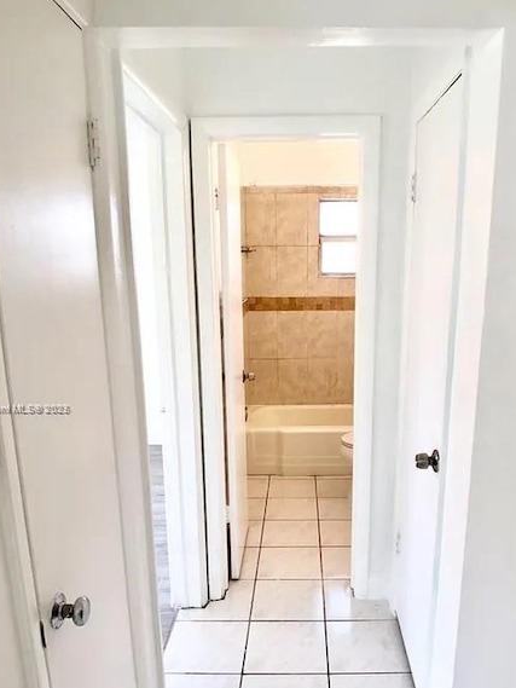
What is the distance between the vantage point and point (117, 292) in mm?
1355

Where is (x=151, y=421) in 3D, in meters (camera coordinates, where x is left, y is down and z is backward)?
(0.94, 0.70, -5.02)

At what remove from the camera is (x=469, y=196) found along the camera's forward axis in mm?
1385

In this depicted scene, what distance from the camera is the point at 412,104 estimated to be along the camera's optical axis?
2119mm

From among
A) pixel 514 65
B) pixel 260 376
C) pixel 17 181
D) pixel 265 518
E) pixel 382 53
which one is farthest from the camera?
pixel 260 376

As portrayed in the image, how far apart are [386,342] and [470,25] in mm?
1249

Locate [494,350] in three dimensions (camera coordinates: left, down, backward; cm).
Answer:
(-55, 2, -128)

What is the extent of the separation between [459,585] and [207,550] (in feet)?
4.36

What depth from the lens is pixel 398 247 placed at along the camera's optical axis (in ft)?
7.27

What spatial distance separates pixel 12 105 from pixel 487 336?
1031mm

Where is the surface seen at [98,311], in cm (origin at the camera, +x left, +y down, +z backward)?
(35, -7, -129)

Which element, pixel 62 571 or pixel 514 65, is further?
pixel 514 65

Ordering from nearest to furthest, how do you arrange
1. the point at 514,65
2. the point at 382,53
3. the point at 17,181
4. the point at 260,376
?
the point at 17,181 < the point at 514,65 < the point at 382,53 < the point at 260,376

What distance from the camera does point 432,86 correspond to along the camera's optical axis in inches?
70.8

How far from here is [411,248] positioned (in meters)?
2.11

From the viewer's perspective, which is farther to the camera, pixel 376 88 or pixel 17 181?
pixel 376 88

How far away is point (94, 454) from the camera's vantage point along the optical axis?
1219 millimetres

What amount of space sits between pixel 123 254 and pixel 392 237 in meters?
1.19

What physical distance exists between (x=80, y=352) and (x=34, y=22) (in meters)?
0.57

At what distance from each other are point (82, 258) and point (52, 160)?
0.64 ft

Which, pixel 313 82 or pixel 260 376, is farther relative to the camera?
pixel 260 376

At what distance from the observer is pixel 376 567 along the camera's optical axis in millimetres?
2416

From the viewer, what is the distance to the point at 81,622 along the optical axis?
1.01 m
